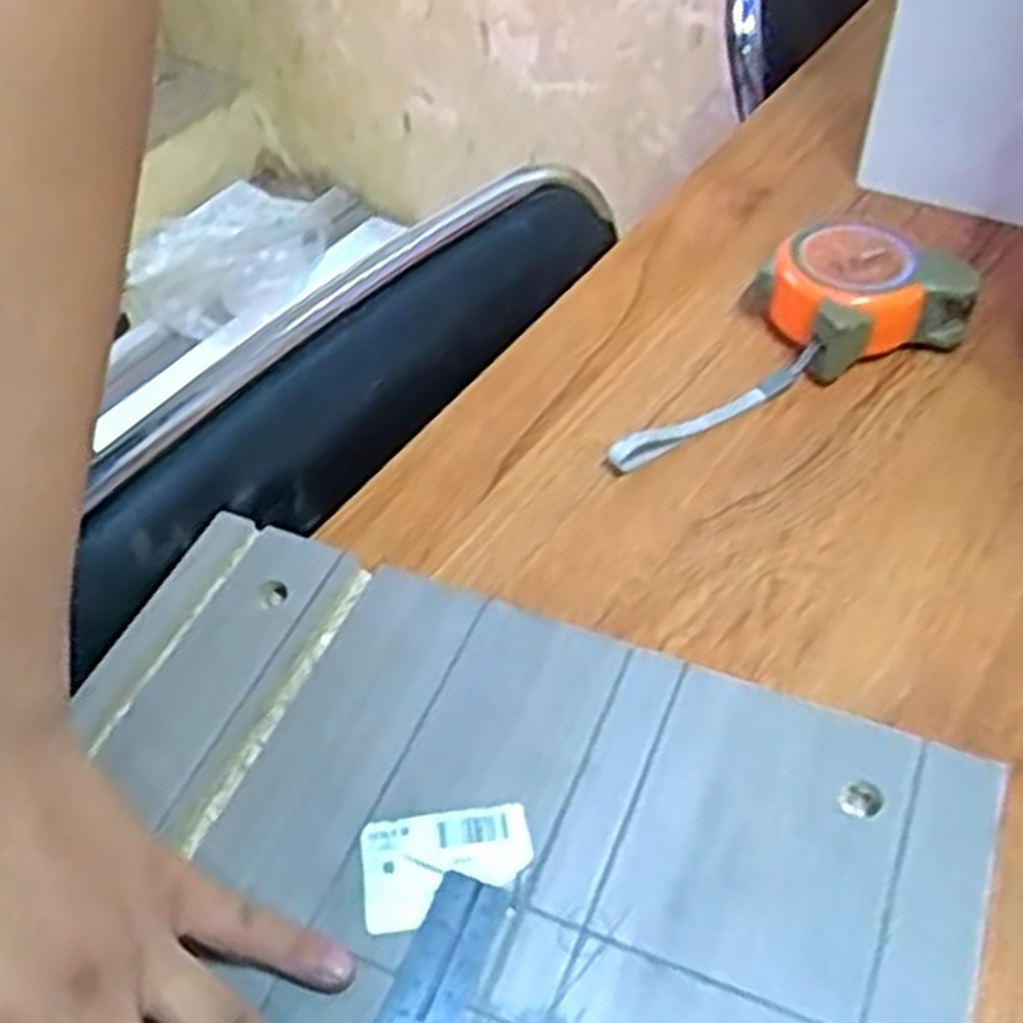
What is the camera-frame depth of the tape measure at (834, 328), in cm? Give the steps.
Edges: (606, 451), (972, 311)
Real size parallel to the image plane ≈ 19.7 cm
Size in the image = √((972 − 606)² + (451 − 311)²) = 392 px
Focal length ≈ 1130 px
Depth = focal length × real size ÷ size in the image = 1130 × 19.7 ÷ 392 = 56.8 cm
